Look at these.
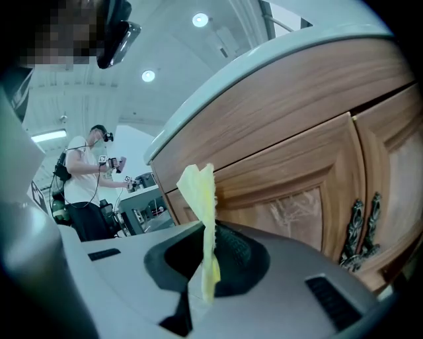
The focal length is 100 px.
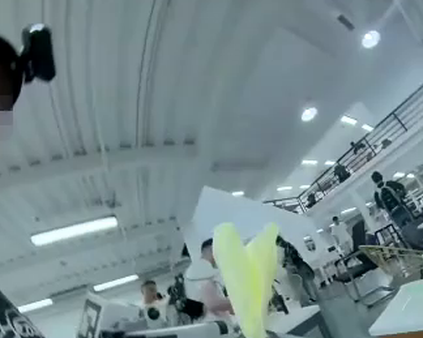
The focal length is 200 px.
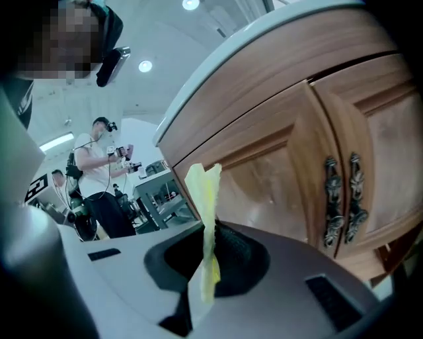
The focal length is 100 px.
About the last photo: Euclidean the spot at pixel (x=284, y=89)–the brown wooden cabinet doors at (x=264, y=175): 101 millimeters
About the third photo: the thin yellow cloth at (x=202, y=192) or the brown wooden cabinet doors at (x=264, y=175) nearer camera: the thin yellow cloth
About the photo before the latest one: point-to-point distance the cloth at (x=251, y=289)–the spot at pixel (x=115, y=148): 2441 millimeters
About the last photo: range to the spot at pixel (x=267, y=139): 99 millimeters
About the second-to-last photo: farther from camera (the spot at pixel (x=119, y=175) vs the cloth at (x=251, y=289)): the spot at pixel (x=119, y=175)
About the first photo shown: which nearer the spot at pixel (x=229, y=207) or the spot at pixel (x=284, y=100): the spot at pixel (x=284, y=100)
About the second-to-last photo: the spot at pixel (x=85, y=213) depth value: 2786 millimeters
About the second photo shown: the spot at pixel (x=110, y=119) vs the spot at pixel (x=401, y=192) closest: the spot at pixel (x=110, y=119)
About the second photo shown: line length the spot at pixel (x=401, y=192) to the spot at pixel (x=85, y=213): 5207 millimeters
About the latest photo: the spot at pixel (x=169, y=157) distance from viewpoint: 223 millimeters
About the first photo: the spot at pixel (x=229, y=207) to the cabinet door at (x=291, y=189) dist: 72 millimeters
